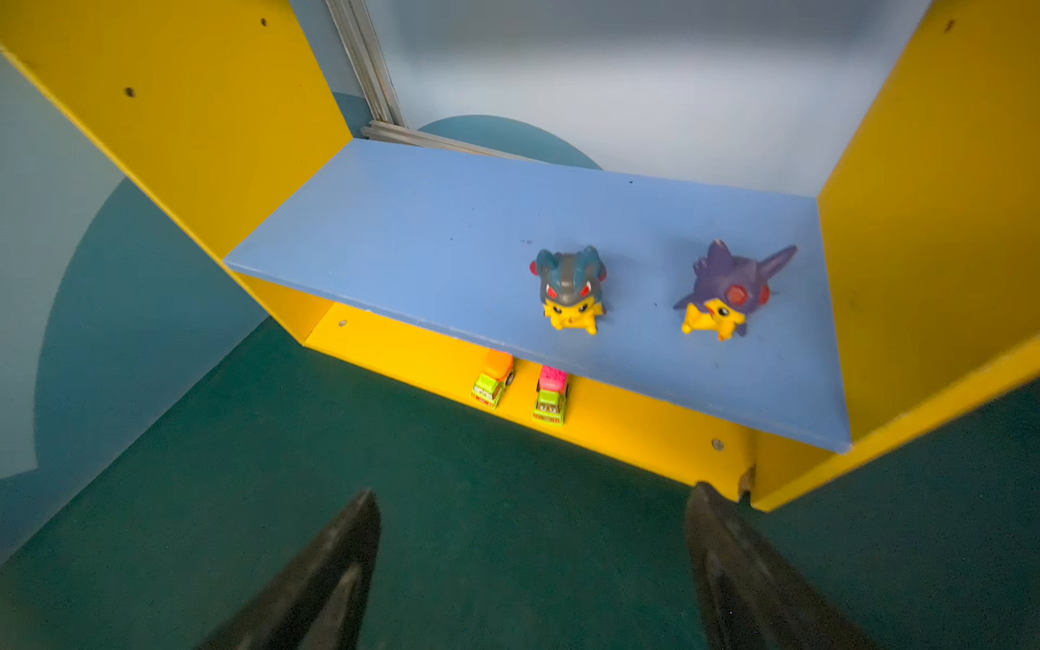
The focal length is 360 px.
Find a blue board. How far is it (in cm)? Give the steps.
Location: (413, 233)
Opposite edges: (317, 174), (834, 328)
Size in the image = sqrt((834 - 317)^2 + (328 - 174)^2) = 539 px
Actual size ≈ 47.8 cm
Depth = focal length * actual size / size in the image = 360 * 47.8 / 539 = 31.9 cm
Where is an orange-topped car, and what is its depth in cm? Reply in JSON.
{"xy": [496, 375], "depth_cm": 36.0}
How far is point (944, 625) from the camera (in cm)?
25.4
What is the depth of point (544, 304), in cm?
25.3
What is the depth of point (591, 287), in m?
0.223
